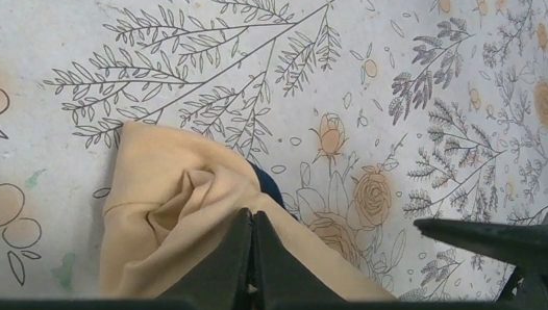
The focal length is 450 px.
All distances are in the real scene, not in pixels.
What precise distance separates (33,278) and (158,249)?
36 mm

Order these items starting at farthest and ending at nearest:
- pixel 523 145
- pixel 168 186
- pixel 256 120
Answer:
1. pixel 523 145
2. pixel 256 120
3. pixel 168 186

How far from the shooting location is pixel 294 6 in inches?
7.82

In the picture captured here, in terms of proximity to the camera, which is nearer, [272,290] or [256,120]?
[272,290]

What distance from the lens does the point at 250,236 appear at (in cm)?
12.0

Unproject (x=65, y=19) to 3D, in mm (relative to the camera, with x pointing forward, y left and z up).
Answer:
(138, 65, 42)

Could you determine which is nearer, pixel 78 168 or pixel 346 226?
pixel 78 168

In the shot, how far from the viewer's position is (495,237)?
0.150 m

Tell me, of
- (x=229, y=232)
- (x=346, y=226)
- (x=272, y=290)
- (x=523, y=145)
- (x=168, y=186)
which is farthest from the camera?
(x=523, y=145)

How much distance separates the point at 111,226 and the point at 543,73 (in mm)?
353

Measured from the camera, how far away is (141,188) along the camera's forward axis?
0.138 meters

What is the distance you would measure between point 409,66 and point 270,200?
0.444 ft

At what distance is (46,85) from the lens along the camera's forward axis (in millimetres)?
132

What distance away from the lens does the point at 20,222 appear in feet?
0.406

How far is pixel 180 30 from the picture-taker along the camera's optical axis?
0.533 feet

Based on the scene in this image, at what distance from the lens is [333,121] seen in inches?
8.12

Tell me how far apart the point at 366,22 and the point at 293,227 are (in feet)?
0.412

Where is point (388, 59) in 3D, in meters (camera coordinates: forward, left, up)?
(0.236, -0.059, 0.049)

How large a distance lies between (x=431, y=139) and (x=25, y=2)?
8.12 inches

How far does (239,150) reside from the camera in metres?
0.173

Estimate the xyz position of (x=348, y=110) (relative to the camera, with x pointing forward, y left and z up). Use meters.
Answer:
(0.213, -0.035, 0.021)

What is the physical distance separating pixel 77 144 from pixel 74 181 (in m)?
0.012
